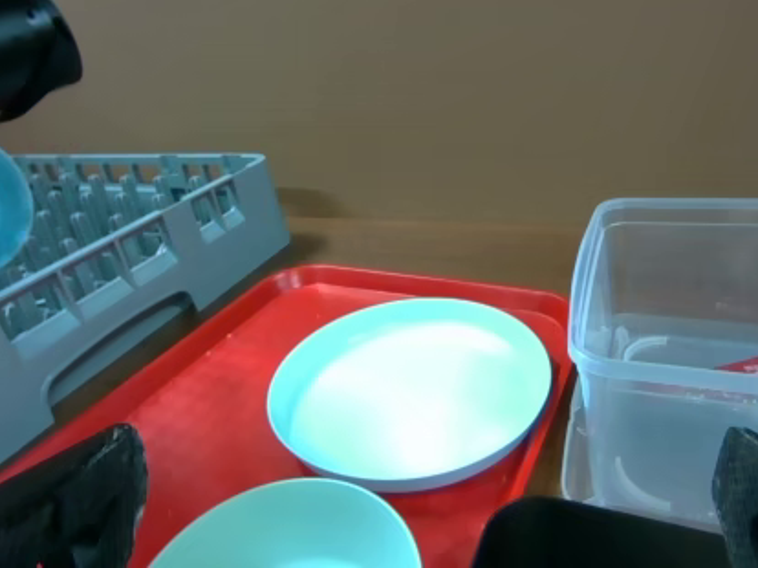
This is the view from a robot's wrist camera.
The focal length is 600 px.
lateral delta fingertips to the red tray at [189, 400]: left by 17.3 cm
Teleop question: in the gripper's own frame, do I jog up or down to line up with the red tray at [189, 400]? down
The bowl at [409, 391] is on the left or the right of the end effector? left
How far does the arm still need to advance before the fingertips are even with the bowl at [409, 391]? 24.8 cm
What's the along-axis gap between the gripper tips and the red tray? 26.2 cm
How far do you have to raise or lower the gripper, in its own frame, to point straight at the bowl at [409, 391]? down by 18.9 cm
